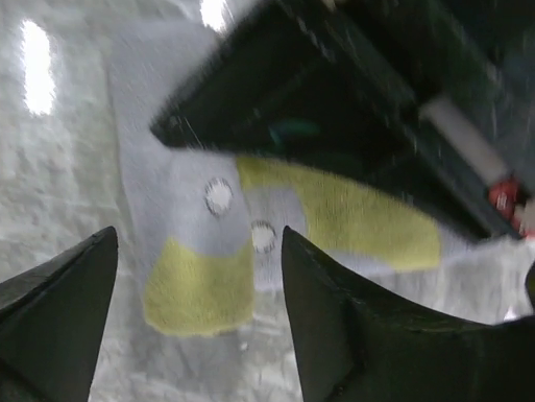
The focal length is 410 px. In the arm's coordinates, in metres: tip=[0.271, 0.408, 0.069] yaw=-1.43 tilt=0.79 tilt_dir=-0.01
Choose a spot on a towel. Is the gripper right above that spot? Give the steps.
Towel: at (211, 214)
Spot straight below the gripper: (192, 229)
Offset right in the picture ≈ 0.007 m
Offset up in the picture ≈ 0.007 m
Picture right, in the arm's axes = (cos(yaw), sin(yaw)) = (cos(-1.43), sin(-1.43)) = (0.140, -0.990)
Picture up, in the arm's axes = (-sin(yaw), cos(yaw)) = (0.990, 0.140)
Move = offset right · picture right + offset up · picture up = 0.007 · (0.140, -0.990) + 0.007 · (0.990, 0.140) = (0.008, -0.006) m
Goal = tip + move = (0.271, 0.408) + (0.008, -0.006) = (0.279, 0.402) m
Distance to move = √(0.008² + (-0.006)²) = 0.010 m
Lined up (within 0.02 m)? 0.010 < 0.02, so yes
